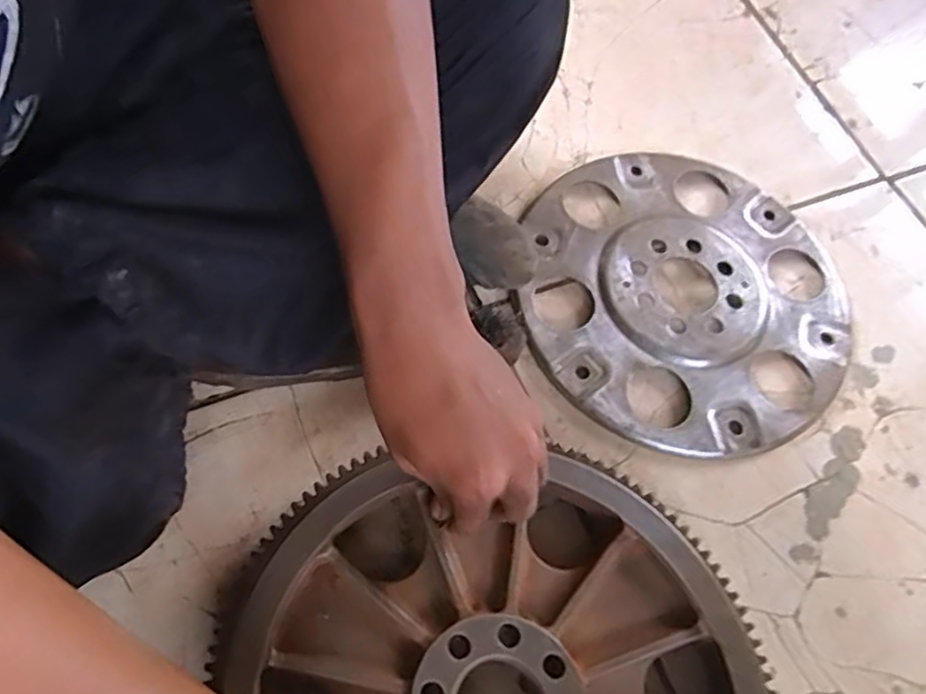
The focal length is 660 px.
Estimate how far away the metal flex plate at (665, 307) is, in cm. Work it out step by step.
Opposite edges: (518, 313), (852, 313)
True span ≈ 26.6 cm
Span in the image = 852 - 518 = 334 px
Depth = focal length × true span / span in the image = 660 × 26.6 / 334 = 52.6 cm
